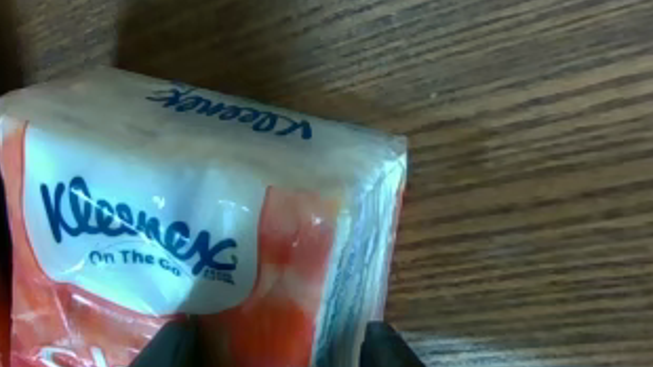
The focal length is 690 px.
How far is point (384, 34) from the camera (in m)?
0.093
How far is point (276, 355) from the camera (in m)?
0.085
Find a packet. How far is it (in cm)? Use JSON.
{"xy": [205, 205], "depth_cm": 8.4}
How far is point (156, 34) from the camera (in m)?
0.109
